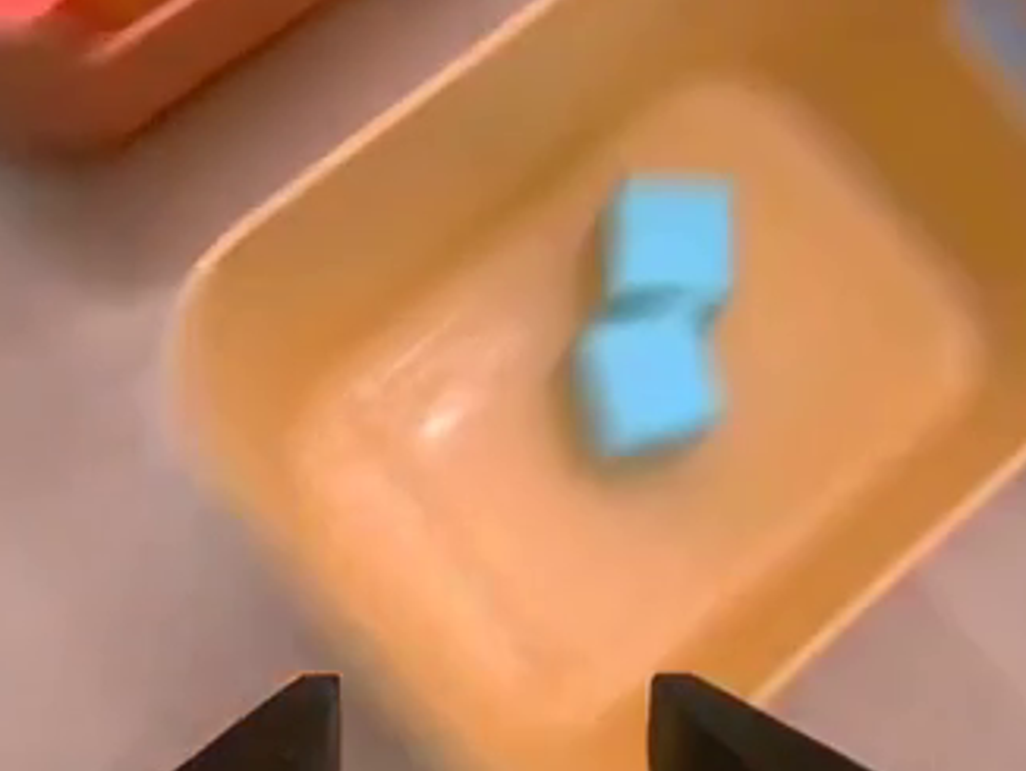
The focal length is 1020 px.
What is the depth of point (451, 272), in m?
0.266
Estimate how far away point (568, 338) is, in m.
0.271
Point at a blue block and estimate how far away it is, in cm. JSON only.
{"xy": [649, 385], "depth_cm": 24.1}
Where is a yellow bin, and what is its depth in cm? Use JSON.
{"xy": [1018, 247], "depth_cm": 24.9}
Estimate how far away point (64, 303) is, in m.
0.270
